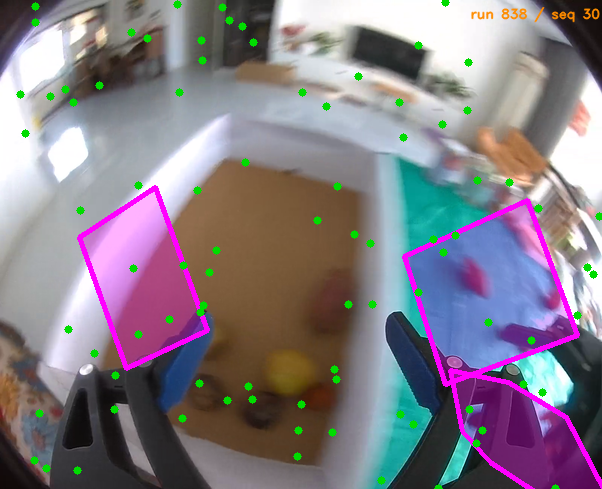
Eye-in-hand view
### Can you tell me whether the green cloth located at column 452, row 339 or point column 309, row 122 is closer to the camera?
Should be the green cloth located at column 452, row 339.

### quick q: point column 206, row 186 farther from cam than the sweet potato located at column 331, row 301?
Yes.

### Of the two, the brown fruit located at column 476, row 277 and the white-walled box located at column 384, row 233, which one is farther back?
Farther: the brown fruit

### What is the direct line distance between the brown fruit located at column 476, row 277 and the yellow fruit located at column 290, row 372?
That's roughly 343 mm.

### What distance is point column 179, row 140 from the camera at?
1356 mm from the camera.

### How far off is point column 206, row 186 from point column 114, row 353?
About 293 mm, straight-line.

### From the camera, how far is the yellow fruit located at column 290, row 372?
About 200 mm from the camera.

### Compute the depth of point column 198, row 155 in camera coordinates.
About 322 mm from the camera.

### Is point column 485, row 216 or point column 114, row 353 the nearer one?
The closer one is point column 114, row 353.

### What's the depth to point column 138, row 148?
I'd say 1279 mm.

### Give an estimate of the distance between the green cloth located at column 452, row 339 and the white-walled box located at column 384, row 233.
My estimate is 211 mm.

